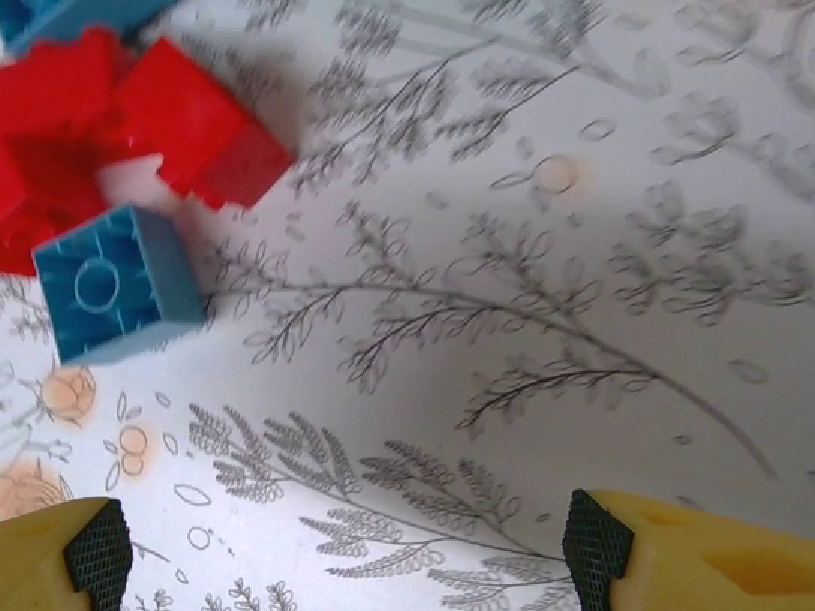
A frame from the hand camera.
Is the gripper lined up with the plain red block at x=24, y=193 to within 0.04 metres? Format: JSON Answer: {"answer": false}
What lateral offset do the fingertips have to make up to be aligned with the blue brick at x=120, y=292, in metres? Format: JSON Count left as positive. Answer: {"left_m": 0.054}
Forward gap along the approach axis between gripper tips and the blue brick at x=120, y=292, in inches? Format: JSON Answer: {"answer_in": 2.4}
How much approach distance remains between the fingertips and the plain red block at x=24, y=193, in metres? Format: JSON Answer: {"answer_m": 0.070}
